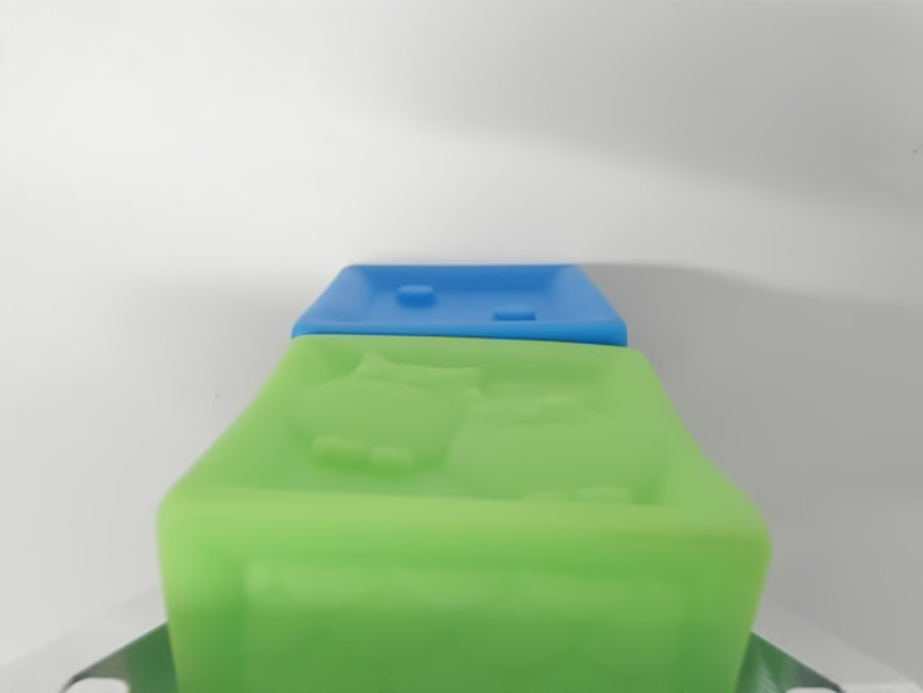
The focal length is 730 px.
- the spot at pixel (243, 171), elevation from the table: 0.0 cm
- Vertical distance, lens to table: 16.4 cm
